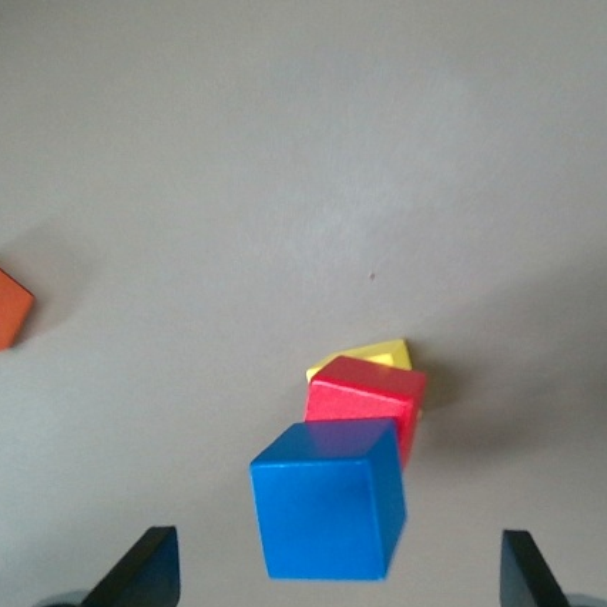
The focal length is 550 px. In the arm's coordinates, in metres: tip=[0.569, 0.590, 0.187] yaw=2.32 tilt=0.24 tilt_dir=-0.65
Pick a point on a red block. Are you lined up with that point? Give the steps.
Red block: at (355, 388)
Going straight down, the gripper lands at: (383, 479)
Offset right in the picture ~ -0.021 m
Offset up in the picture ~ 0.026 m
Picture right, in the arm's axes = (cos(yaw), sin(yaw)) = (cos(2.32), sin(2.32)) = (-0.681, 0.732)
Picture up, in the arm's axes = (-sin(yaw), cos(yaw)) = (-0.732, -0.681)
Move = offset right * picture right + offset up * picture up = -0.021 * (-0.681, 0.732) + 0.026 * (-0.732, -0.681) = (-0.005, -0.033) m
Target = tip + move = (0.569, 0.590) + (-0.005, -0.033) = (0.564, 0.557) m
Length of the move = sqrt((-0.005)**2 + (-0.033)**2) = 0.033 m
Lined up (within 0.02 m)? 0.033 >= 0.02, so no
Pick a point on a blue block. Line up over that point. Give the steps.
Blue block: at (327, 480)
Going straight down, the gripper lands at: (383, 479)
Offset right in the picture ~ -0.018 m
Offset up in the picture ~ 0.002 m
Picture right, in the arm's axes = (cos(yaw), sin(yaw)) = (cos(2.32), sin(2.32)) = (-0.681, 0.732)
Picture up, in the arm's axes = (-sin(yaw), cos(yaw)) = (-0.732, -0.681)
Move = offset right * picture right + offset up * picture up = -0.018 * (-0.681, 0.732) + 0.002 * (-0.732, -0.681) = (0.011, -0.015) m
Target = tip + move = (0.569, 0.590) + (0.011, -0.015) = (0.580, 0.575) m
Length of the move = sqrt(0.011**2 + (-0.015)**2) = 0.019 m
Lined up before the move (within 0.02 m)? 0.019 < 0.02, so yes
